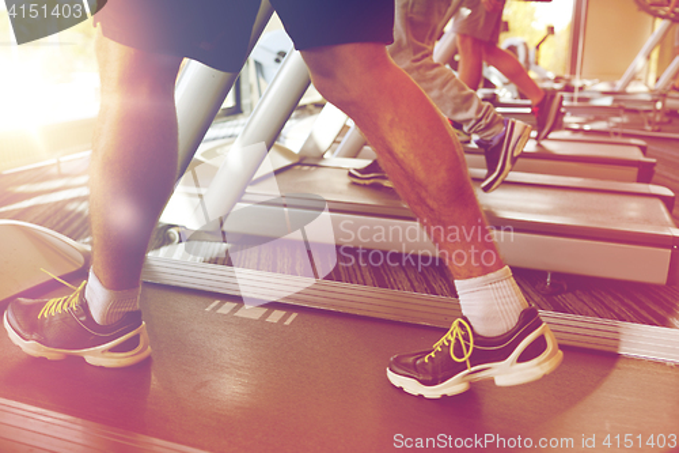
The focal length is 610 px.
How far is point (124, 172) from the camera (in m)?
1.045
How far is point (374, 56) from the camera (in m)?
0.912
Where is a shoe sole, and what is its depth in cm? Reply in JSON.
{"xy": [492, 370], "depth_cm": 100.9}
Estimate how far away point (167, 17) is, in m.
0.972
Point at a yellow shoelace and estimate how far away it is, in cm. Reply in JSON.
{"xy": [451, 342], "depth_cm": 104.4}
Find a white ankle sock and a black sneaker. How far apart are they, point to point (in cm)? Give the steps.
White ankle sock: pixel (492, 302), depth ≈ 97.9 cm
Black sneaker: pixel (478, 358), depth ≈ 101.5 cm
Offset in the image plane ≈ 9.8 cm
Depth offset = 101.5 − 97.9 = 3.6 cm
Distance = √(offset in the image plane² + depth offset²) = √(9.8² + 3.6²) = 10.4 cm
